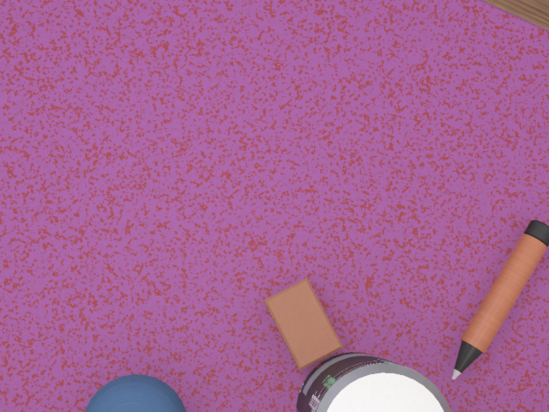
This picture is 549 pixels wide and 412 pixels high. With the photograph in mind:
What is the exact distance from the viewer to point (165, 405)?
1.718 ft

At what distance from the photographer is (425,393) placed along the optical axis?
454 millimetres

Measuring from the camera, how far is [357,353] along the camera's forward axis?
55.9 cm

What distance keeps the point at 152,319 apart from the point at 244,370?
0.06 m

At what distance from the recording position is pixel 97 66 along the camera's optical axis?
58.7 centimetres

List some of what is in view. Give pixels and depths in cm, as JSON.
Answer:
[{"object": "block", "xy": [303, 324], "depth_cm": 55.7}]

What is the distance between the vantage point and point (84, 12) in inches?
23.21

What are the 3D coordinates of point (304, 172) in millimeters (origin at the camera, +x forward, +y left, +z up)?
(585, -17, 19)

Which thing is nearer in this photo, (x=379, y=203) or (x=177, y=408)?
(x=177, y=408)

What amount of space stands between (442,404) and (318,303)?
12.1 cm

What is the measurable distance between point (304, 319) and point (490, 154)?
14.9 centimetres

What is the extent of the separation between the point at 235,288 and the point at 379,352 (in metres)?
0.09

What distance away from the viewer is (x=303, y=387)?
55.6cm

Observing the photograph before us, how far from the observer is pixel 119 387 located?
0.53 meters

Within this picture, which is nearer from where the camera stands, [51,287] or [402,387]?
[402,387]

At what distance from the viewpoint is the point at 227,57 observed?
0.59 m

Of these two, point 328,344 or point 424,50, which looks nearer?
point 328,344

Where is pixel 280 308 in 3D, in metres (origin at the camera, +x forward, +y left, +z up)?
(0.557, -0.003, -0.057)
